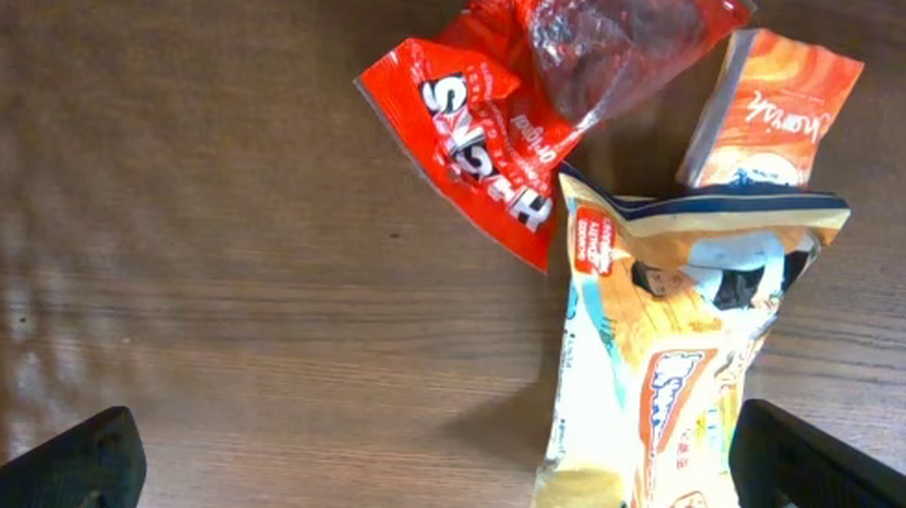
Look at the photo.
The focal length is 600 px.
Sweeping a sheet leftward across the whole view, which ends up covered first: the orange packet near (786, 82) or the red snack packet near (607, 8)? the orange packet
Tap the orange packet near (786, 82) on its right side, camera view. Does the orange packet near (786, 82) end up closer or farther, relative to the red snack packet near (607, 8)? closer
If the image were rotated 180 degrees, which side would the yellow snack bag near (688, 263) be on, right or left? left
